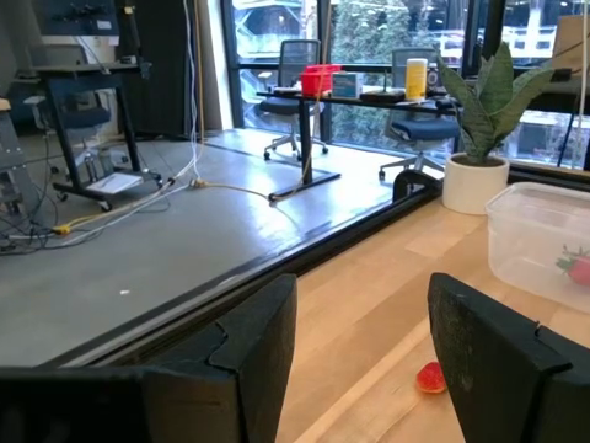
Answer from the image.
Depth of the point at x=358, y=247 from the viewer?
0.511 m
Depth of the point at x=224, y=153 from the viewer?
4.362 m
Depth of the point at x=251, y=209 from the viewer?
2.912 m
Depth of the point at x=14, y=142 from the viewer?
2.549 m
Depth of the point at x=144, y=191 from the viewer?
3.370 m
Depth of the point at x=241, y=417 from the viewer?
0.064 m
